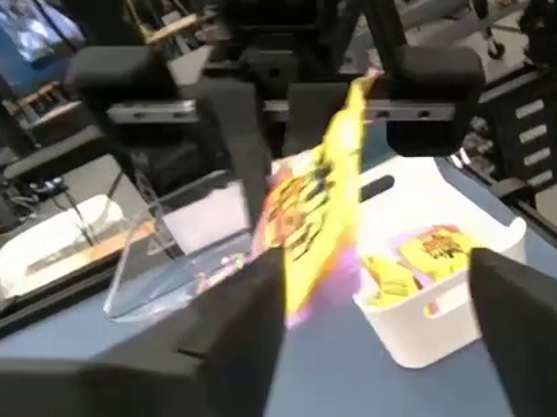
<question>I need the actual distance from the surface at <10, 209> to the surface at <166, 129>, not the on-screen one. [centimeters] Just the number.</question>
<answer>478</answer>
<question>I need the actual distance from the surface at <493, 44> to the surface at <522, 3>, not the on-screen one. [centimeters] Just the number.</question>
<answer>46</answer>
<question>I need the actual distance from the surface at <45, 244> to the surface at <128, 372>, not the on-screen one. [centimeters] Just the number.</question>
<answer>184</answer>
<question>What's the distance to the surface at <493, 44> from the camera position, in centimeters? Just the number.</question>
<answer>289</answer>
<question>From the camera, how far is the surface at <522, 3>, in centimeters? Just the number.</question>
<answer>244</answer>
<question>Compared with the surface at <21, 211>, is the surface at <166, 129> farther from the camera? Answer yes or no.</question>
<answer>No</answer>
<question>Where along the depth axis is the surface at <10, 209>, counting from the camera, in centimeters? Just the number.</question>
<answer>439</answer>
